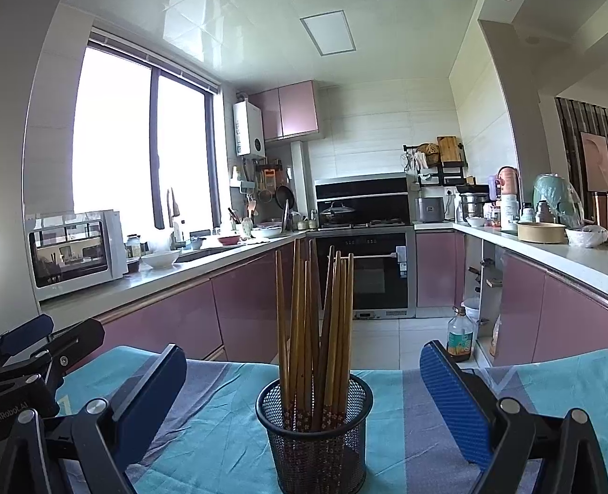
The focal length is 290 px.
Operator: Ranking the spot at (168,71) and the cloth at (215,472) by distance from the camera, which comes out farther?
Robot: The spot at (168,71)
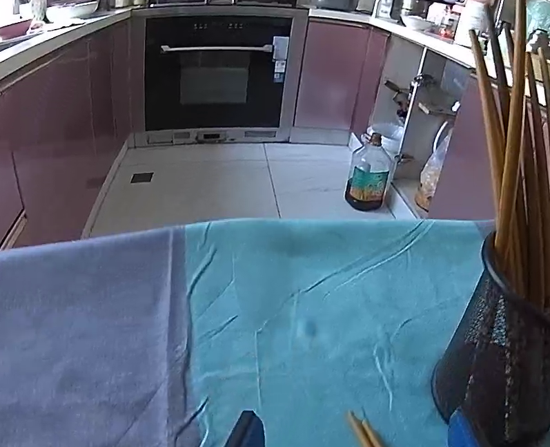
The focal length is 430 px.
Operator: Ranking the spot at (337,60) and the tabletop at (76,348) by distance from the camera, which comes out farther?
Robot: The spot at (337,60)
